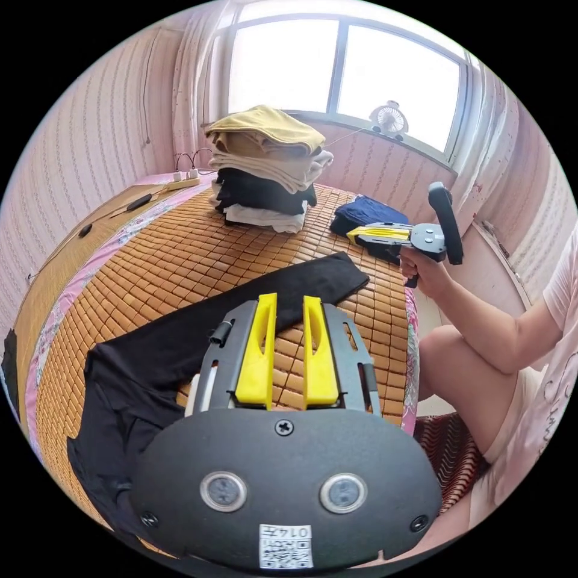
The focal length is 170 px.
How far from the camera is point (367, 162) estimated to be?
96.3 cm

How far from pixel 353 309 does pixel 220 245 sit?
0.349m

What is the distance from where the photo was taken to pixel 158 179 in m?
0.856

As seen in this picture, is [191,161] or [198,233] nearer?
[198,233]

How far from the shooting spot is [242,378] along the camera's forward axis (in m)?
0.066

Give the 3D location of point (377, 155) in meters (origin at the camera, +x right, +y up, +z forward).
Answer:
(0.642, 1.034, 0.899)

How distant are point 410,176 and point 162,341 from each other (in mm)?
1653

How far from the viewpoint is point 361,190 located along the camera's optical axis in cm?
114.3

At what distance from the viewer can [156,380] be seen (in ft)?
0.642

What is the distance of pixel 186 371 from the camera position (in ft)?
0.708

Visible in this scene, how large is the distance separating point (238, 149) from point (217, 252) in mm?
242

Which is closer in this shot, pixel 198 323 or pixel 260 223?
pixel 198 323

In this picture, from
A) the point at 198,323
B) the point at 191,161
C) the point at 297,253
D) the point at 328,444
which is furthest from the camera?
the point at 191,161

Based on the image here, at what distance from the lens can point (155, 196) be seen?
2.074ft

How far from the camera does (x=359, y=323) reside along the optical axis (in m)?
0.301

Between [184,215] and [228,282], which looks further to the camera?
[184,215]

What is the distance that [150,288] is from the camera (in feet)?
0.992

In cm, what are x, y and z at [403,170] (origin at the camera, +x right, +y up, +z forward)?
(85.4, 94.5, 90.3)

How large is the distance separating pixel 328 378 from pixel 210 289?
30.9cm

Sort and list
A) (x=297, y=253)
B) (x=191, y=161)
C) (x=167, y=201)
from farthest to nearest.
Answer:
(x=191, y=161)
(x=167, y=201)
(x=297, y=253)

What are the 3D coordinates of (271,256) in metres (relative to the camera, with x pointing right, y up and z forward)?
(-0.044, 0.090, 0.387)

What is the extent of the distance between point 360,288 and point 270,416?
1.158ft

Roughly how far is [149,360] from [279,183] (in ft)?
1.503
